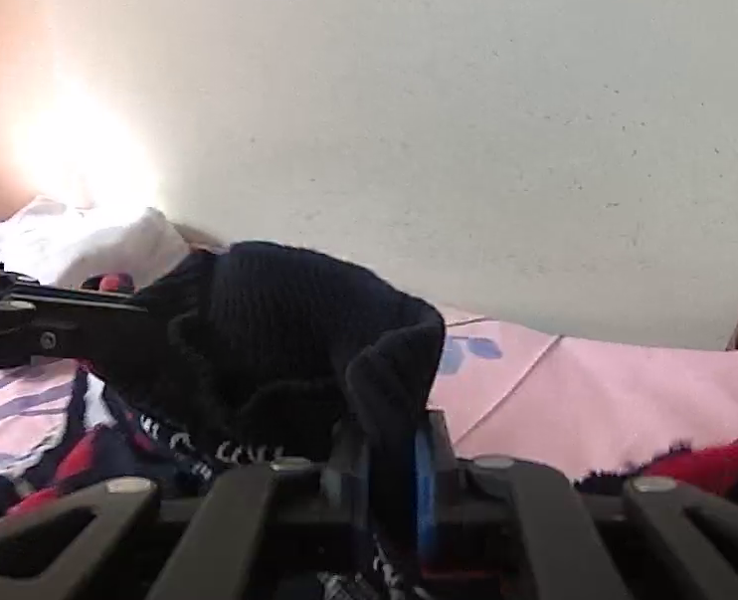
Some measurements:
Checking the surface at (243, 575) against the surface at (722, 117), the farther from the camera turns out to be the surface at (722, 117).
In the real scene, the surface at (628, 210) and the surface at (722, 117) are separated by 7 centimetres, point to point.
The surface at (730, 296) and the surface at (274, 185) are 31 centimetres apart.
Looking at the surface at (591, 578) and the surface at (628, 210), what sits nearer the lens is the surface at (591, 578).
